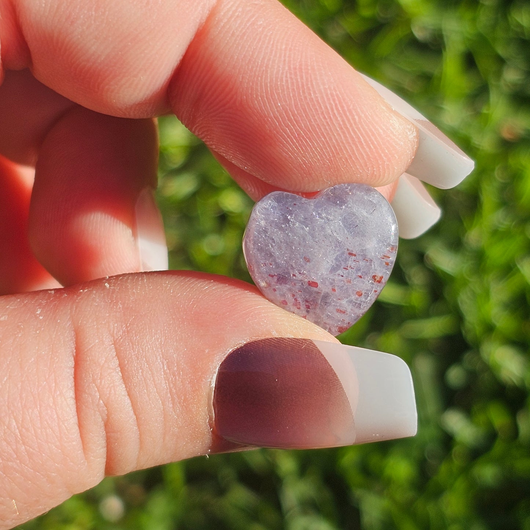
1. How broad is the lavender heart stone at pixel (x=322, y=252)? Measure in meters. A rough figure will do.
0.02 meters
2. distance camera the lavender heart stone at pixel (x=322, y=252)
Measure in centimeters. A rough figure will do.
11 centimeters
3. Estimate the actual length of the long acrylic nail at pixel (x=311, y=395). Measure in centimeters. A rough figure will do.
2 centimeters
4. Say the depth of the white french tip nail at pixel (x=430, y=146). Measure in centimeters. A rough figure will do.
11 centimeters
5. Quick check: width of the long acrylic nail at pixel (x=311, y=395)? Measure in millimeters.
11 millimeters
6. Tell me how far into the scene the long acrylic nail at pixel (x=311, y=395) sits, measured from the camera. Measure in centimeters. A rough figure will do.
10 centimeters
